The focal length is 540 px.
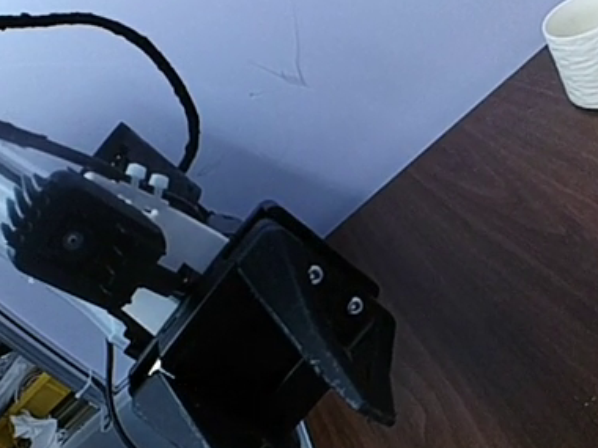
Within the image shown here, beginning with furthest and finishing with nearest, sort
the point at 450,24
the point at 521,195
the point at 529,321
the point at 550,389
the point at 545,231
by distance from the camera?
the point at 450,24 > the point at 521,195 > the point at 545,231 > the point at 529,321 > the point at 550,389

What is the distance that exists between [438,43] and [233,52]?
25.8 centimetres

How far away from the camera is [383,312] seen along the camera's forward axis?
0.200 metres

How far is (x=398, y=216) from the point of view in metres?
0.566

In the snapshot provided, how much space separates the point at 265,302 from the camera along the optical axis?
17.4 cm

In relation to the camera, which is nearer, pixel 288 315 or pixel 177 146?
pixel 288 315

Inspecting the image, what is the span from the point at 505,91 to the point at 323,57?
8.70 inches

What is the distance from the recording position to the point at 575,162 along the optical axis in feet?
1.429

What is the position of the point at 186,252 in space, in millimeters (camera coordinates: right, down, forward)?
(-56, 14, 264)

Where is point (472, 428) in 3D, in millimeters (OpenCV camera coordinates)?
(119, 141, 335)

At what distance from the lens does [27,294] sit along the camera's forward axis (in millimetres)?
643

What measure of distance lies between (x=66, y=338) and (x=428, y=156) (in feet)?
1.748

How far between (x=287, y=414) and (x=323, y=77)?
486 mm

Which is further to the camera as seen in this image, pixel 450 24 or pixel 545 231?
pixel 450 24

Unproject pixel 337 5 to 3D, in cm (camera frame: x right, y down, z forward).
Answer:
(4.3, -25.8, 59.4)

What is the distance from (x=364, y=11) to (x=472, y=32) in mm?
152

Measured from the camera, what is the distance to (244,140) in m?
0.636

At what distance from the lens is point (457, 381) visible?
1.220 ft

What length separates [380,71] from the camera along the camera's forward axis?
63.8 cm

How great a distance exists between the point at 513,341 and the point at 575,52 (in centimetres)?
26.8

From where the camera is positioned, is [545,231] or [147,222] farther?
[545,231]

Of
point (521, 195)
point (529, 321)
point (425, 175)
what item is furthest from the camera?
point (425, 175)

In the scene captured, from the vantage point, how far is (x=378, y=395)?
0.486ft
